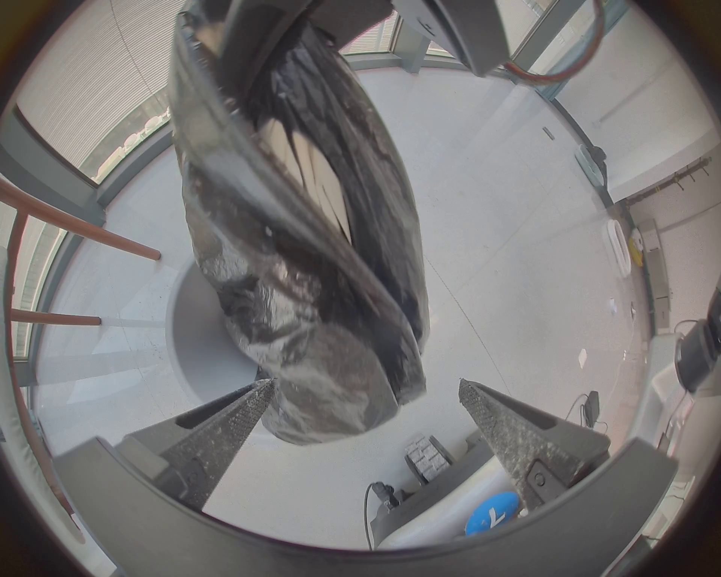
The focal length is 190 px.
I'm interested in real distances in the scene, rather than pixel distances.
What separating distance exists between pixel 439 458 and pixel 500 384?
0.309 m

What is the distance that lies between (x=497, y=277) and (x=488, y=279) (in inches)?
1.54

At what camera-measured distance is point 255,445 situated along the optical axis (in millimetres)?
341

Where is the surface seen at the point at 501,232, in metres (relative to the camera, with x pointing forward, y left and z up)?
(0.523, -0.452, 0.179)

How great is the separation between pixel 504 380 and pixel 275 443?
2.076 feet

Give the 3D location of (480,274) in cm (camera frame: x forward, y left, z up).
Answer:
(48.7, -33.2, 3.9)

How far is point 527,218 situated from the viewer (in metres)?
0.558

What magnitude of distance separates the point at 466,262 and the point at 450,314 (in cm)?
15.3

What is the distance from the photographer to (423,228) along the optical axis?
481 millimetres

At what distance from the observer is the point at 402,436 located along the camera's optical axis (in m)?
0.396

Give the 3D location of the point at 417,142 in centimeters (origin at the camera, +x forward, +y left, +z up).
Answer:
(52.9, -18.6, 47.7)

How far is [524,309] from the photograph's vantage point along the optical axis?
19.60 inches

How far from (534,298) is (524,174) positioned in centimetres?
54.5

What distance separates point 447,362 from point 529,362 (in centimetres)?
33.4

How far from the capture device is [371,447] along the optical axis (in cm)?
38.2

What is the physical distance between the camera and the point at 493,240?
513mm

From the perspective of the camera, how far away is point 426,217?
0.488 meters

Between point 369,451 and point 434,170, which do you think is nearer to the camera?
point 369,451

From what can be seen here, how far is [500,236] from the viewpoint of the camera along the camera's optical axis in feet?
1.703

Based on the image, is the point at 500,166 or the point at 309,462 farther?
the point at 500,166
